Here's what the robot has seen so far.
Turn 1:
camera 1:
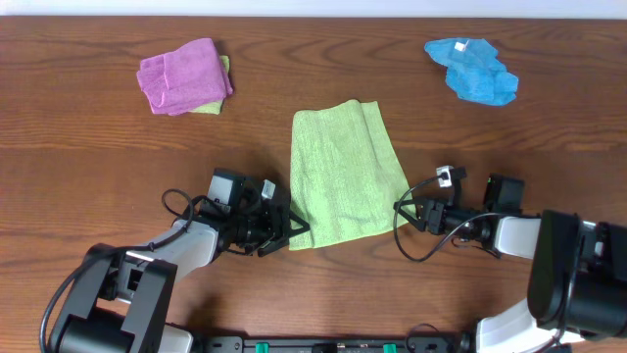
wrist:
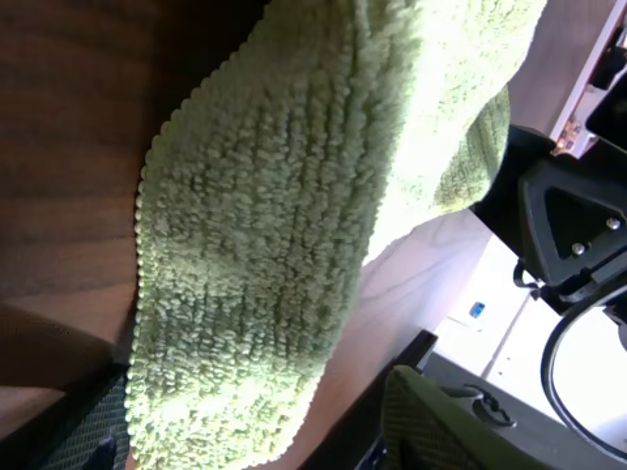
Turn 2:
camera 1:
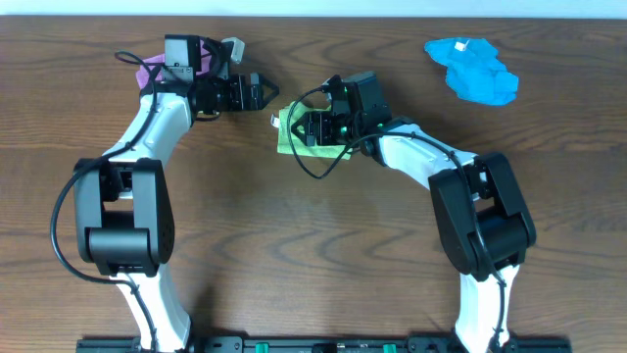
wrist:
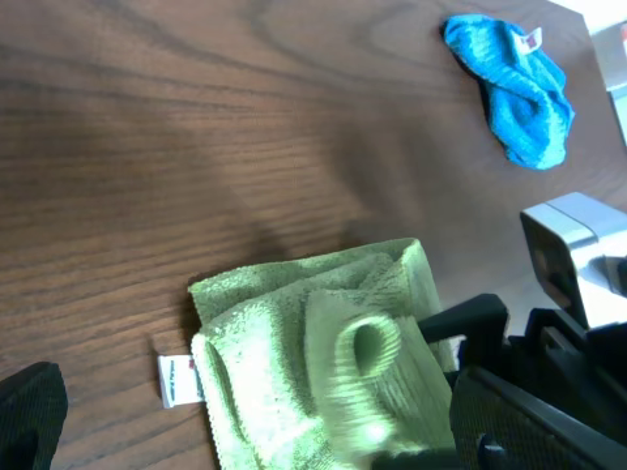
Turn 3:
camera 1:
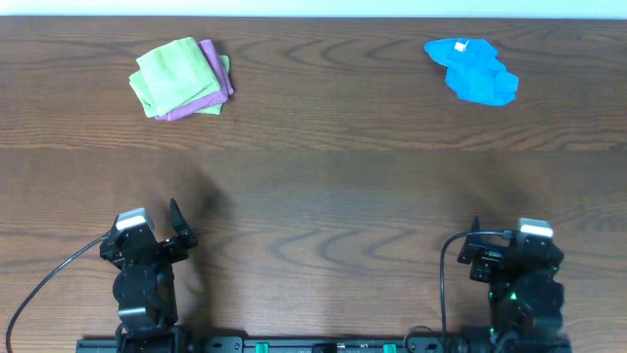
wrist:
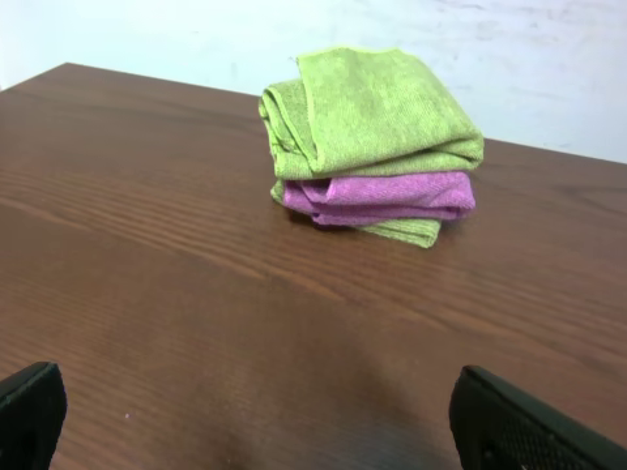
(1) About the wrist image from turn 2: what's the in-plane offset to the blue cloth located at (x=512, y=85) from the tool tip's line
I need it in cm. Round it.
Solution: right by 25 centimeters and up by 2 centimeters
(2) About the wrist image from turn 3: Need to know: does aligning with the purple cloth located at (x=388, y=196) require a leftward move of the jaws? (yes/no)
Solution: no
